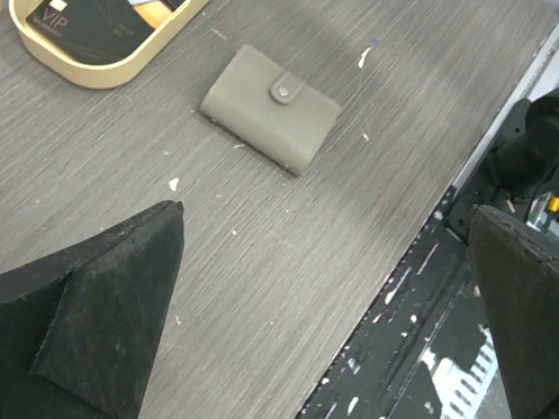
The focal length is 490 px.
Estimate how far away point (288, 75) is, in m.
0.433
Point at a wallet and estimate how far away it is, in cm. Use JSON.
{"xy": [272, 110], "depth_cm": 41.8}
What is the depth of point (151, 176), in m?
0.390
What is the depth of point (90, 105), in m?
0.393
